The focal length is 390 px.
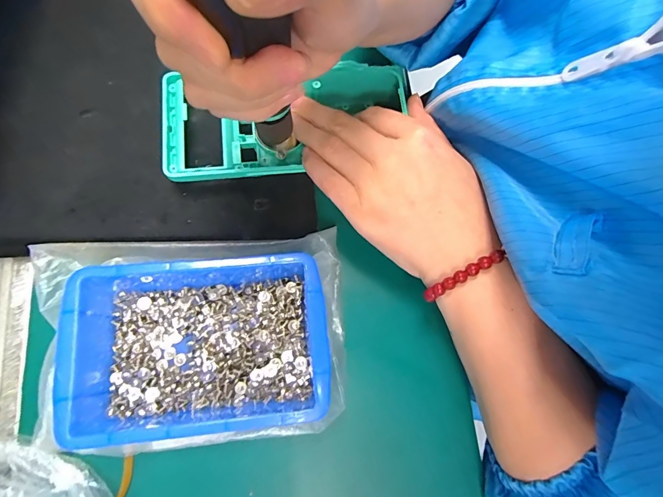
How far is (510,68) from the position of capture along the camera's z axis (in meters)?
0.231

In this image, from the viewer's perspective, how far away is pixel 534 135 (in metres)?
0.216

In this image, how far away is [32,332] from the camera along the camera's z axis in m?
0.266

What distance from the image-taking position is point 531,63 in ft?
0.740

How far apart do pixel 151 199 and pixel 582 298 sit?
25.6 centimetres

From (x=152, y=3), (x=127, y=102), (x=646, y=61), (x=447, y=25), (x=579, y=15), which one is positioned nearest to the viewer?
(x=152, y=3)

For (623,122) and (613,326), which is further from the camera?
(623,122)

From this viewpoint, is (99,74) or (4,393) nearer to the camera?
(4,393)

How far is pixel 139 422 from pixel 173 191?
150mm

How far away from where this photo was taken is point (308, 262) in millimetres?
239

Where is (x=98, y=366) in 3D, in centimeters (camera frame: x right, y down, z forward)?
(-15.0, 7.5, 24.7)

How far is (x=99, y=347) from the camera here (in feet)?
0.820

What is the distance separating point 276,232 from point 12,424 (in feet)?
0.693

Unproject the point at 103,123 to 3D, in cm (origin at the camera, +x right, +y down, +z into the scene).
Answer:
(-16.5, -9.0, 27.9)

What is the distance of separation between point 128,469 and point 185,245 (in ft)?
0.486

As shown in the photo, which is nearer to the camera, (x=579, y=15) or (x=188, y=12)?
(x=188, y=12)

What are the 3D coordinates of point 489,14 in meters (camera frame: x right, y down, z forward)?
(0.111, -0.164, 0.272)

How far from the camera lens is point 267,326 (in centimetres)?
26.4

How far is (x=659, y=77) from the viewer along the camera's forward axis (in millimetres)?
174

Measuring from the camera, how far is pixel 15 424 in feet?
0.824

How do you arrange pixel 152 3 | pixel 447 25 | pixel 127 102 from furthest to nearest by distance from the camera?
pixel 127 102 → pixel 447 25 → pixel 152 3

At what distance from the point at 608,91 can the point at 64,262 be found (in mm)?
337

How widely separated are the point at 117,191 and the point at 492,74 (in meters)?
0.255
